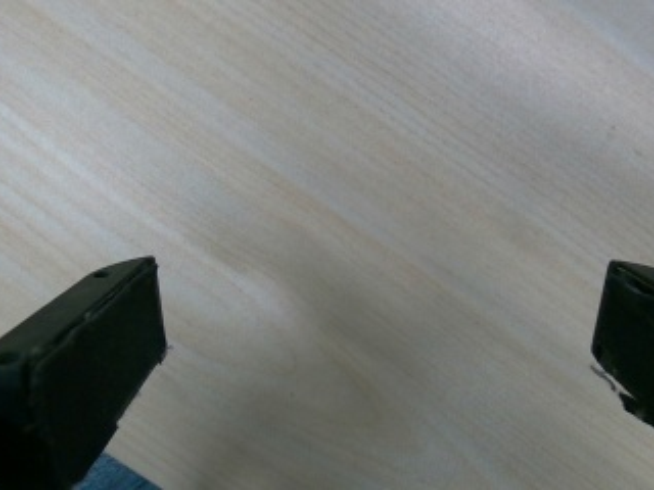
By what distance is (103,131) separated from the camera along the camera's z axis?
132 mm

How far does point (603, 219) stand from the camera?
0.415 feet

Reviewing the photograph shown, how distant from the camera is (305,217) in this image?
0.433 ft

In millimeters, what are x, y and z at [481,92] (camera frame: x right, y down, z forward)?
(43, -43, 124)

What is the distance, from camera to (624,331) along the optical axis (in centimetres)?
8.0

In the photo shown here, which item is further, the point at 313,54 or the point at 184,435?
the point at 184,435

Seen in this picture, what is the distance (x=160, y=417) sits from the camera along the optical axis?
0.145 metres

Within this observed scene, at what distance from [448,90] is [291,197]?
2.12 inches

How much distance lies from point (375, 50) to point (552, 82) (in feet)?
0.165

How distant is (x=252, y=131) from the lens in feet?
0.423

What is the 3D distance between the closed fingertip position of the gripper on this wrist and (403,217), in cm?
2.7

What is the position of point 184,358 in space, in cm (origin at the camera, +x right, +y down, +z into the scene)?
(-4.5, 3.6, 14.1)

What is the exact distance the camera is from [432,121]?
0.412 feet

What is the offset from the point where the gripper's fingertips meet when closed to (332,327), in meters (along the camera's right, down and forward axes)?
(-0.010, 0.017, 0.025)

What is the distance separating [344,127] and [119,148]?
0.219ft

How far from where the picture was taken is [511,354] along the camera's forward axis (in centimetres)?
13.4

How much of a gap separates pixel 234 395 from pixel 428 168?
0.093 metres

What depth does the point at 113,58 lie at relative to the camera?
128mm

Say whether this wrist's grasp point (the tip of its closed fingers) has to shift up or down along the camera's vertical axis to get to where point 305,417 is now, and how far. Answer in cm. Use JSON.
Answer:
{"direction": "down", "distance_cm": 4.7}

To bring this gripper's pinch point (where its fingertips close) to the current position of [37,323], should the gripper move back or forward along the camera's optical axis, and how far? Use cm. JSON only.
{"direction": "back", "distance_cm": 4.6}

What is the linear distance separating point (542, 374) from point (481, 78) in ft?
0.297

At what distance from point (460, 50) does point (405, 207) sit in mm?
46

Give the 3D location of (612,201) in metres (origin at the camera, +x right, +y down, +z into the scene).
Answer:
(0.082, -0.013, 0.126)
